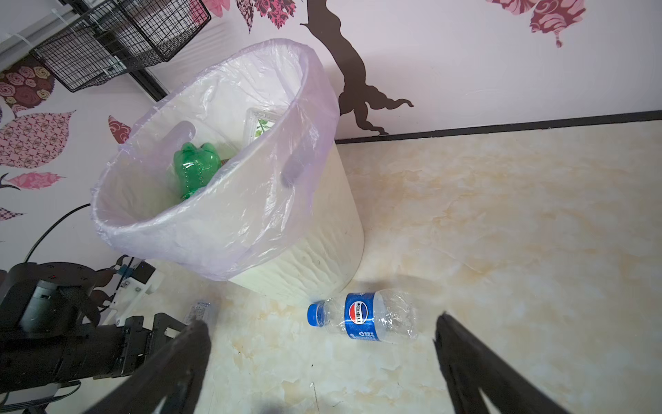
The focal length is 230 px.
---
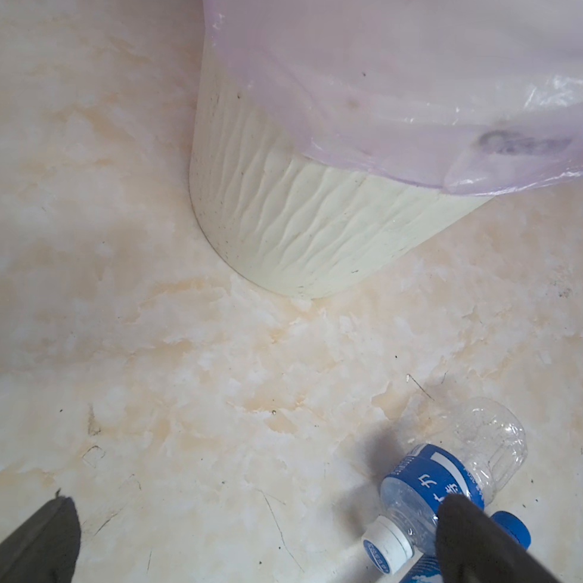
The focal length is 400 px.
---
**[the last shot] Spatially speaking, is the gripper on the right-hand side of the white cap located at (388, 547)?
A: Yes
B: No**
B

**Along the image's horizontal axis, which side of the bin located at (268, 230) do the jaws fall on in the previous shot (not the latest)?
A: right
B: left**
A

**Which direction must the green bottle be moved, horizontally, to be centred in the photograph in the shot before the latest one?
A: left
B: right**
B

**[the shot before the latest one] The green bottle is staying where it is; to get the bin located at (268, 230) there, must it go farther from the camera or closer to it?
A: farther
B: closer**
A

